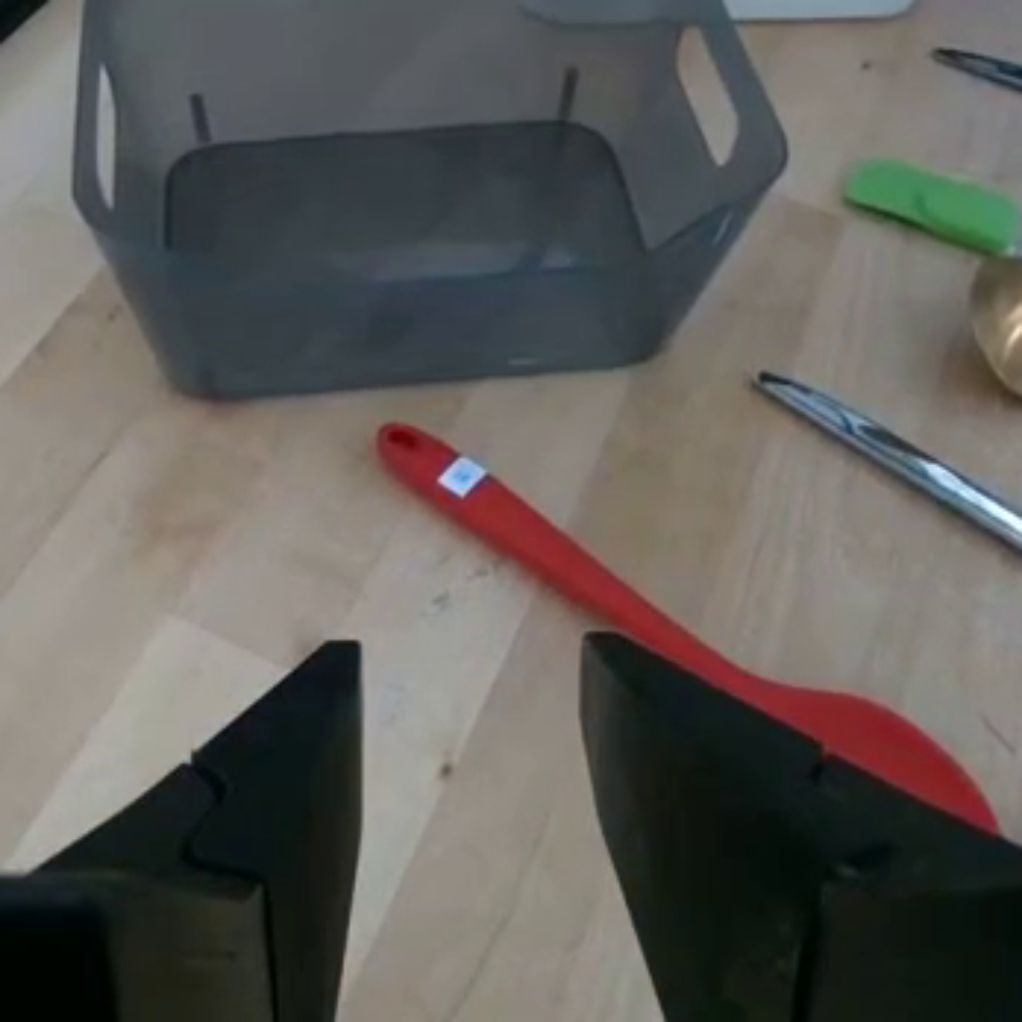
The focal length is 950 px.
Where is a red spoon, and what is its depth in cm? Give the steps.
Position in the image: (867, 732)
Opposite edges: (381, 445), (990, 811)
Apparent size = sqrt((990 - 381)**2 + (811 - 445)**2) = 711 px
Real size ~ 19.1 cm
Depth = focal length * real size / apparent size = 950 * 19.1 / 711 = 25.5 cm
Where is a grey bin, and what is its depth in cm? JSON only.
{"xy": [409, 195], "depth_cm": 35.8}
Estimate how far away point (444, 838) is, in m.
0.248
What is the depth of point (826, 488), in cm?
29.9
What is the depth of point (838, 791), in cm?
6.8
